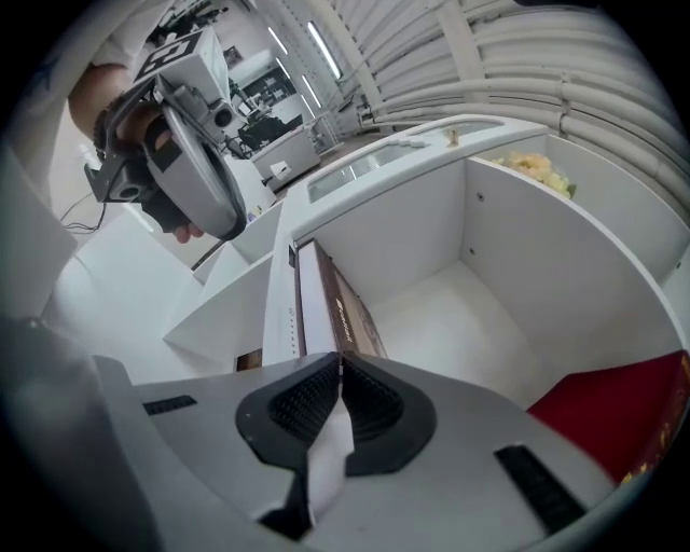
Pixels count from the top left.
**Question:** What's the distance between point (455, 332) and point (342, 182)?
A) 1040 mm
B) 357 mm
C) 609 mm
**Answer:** B

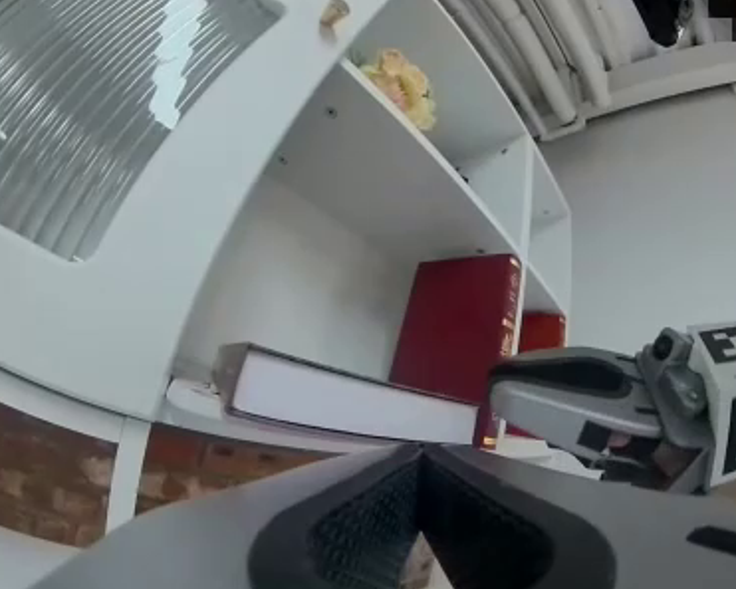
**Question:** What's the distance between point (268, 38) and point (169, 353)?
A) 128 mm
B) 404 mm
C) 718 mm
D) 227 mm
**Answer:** D

